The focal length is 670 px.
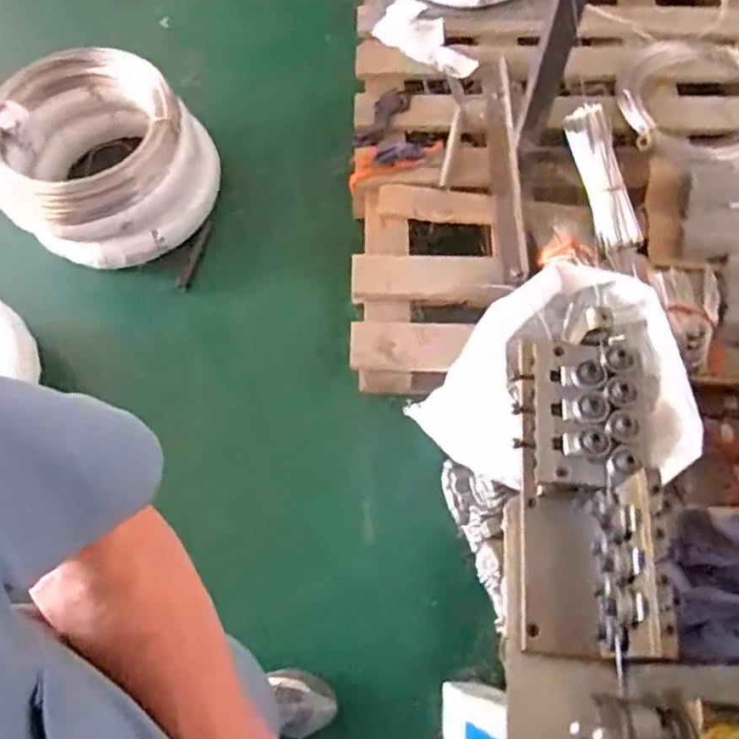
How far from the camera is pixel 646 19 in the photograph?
1550mm

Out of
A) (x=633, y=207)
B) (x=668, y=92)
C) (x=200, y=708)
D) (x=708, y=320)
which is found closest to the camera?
(x=200, y=708)

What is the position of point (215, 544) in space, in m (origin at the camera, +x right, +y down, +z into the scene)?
(-0.346, 0.391, 1.507)

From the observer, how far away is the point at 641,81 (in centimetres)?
152.8

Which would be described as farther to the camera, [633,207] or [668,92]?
[668,92]

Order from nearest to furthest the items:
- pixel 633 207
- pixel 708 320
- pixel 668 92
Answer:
pixel 708 320 → pixel 633 207 → pixel 668 92

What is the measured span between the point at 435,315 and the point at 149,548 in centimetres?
114.7

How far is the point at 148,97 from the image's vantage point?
1507 millimetres

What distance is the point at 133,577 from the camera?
0.354 m

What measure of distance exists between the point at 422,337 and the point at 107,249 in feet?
2.352

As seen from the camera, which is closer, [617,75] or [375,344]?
[375,344]

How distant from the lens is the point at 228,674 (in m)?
0.366

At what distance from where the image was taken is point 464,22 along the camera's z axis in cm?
151.0

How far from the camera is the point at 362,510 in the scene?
1.427m

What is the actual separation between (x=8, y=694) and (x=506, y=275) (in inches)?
48.20

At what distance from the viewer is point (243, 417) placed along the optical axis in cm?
162.6

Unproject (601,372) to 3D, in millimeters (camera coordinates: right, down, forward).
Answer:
(236, 3, 686)

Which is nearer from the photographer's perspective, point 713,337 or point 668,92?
point 713,337

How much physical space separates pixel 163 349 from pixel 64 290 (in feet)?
0.939

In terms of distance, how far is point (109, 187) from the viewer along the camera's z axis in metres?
1.340

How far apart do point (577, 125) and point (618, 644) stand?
3.662 feet

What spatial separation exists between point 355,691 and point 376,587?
0.612ft

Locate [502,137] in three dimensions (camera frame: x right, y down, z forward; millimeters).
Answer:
(286, -497, 1436)
